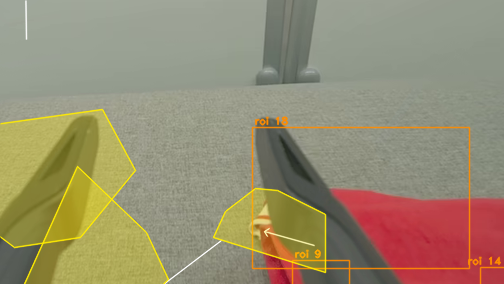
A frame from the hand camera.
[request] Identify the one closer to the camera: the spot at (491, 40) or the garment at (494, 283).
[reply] The garment at (494, 283) sits closer.
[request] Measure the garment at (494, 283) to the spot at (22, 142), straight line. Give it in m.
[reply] Around 0.306 m.
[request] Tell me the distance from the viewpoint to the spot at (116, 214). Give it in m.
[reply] Estimated at 0.233 m.
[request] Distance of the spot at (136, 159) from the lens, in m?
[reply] I'd estimate 0.277 m.
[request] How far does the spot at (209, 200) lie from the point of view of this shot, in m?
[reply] I'd say 0.248 m.
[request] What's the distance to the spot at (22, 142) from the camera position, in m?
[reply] About 0.290 m.
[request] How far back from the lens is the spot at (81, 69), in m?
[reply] The depth is 0.649 m.
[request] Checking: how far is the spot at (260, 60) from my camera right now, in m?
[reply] Looks like 0.709 m.
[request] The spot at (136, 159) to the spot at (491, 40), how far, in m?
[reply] The distance is about 0.705 m.
